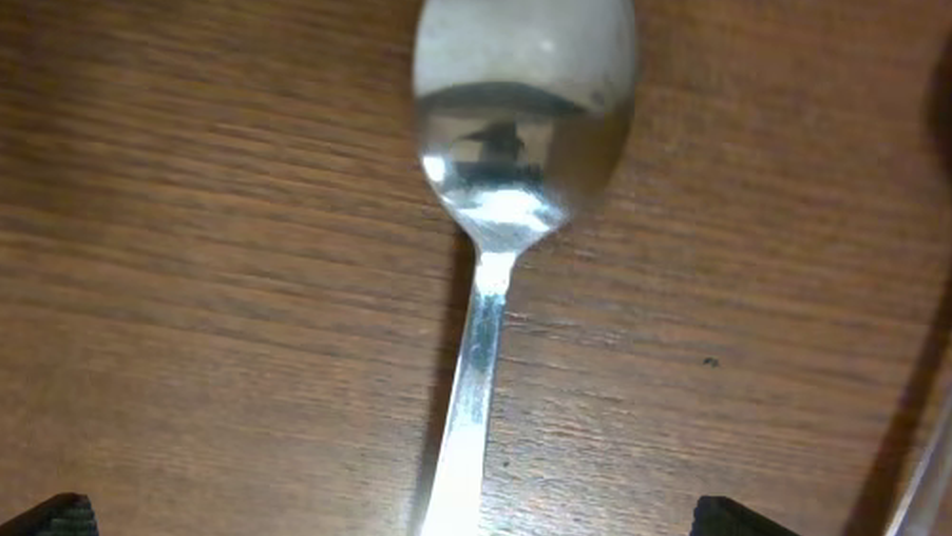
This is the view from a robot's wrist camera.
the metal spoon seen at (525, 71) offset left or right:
2.5 cm to the right
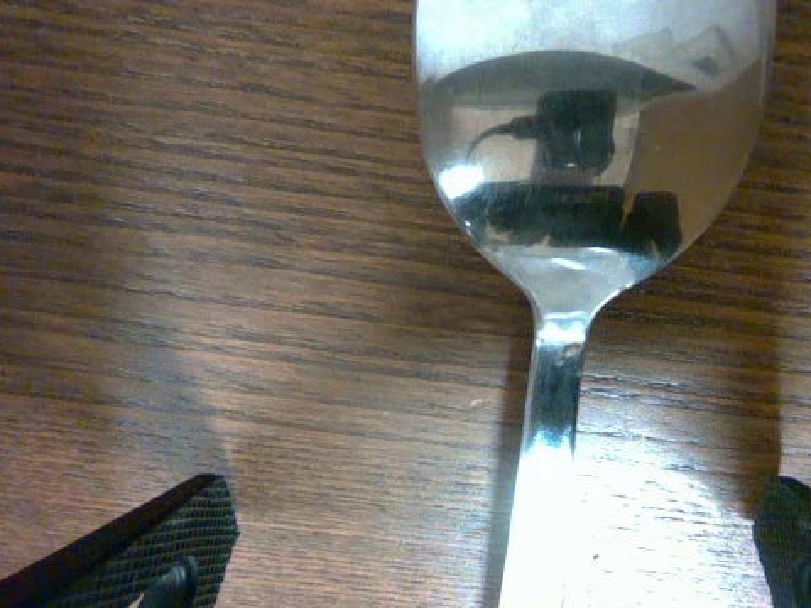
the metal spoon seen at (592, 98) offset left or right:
1.3 cm to the right
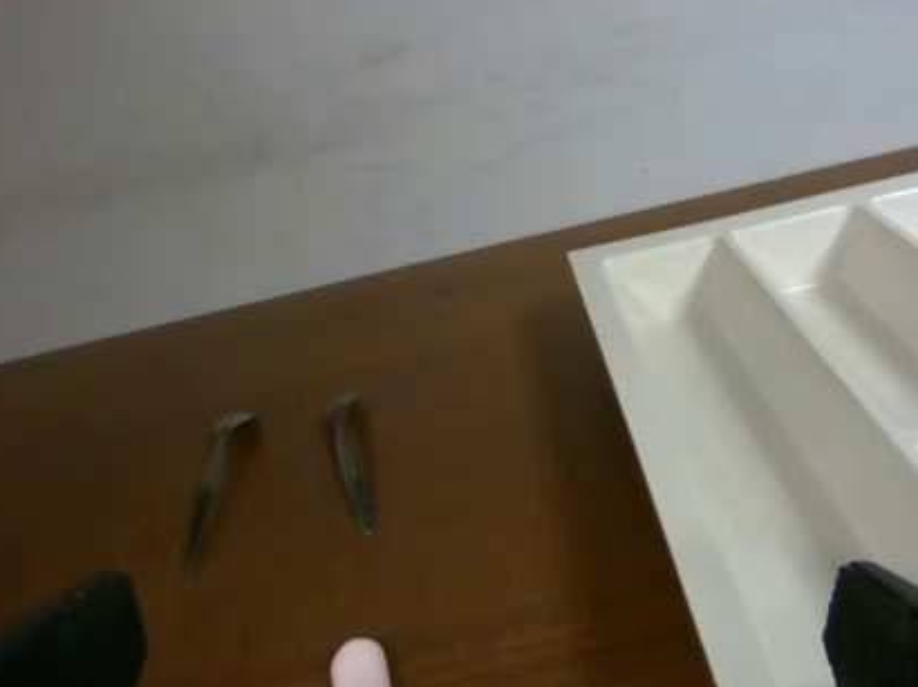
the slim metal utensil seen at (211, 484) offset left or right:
16.2 cm to the left
